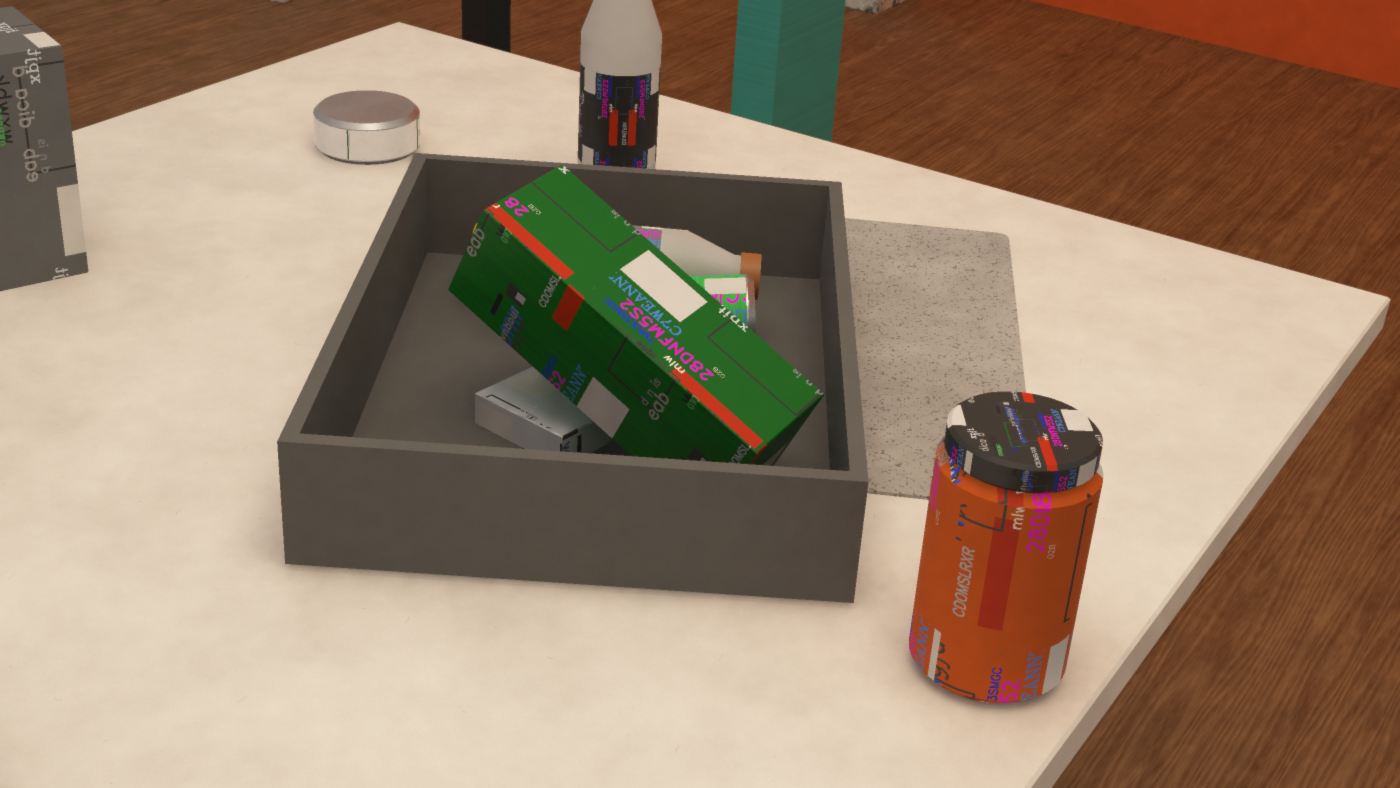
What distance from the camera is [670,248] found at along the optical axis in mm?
1137

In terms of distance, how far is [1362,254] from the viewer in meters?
3.11

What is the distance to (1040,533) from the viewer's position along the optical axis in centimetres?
82.2

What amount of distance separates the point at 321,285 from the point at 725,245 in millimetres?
284

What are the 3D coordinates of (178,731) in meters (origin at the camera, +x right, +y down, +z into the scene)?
(-0.240, 0.156, 0.824)

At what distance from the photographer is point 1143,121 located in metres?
3.65

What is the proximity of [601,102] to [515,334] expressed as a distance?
1.184 ft

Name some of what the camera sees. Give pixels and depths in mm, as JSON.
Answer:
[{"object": "can", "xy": [366, 127], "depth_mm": 1413}, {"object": "box", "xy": [627, 330], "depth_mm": 963}]

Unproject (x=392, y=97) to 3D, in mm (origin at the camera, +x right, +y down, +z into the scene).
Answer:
(-253, -244, 1469)

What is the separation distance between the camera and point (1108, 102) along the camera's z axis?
373.6 cm

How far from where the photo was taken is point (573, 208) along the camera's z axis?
100.8cm

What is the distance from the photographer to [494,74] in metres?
1.64

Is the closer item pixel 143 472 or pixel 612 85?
pixel 143 472

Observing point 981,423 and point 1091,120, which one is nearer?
point 981,423

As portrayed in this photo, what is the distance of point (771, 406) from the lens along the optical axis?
3.186 ft

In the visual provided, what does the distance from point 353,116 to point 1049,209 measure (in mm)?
562

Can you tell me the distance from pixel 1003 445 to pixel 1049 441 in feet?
0.08

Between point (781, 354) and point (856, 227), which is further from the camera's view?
point (856, 227)
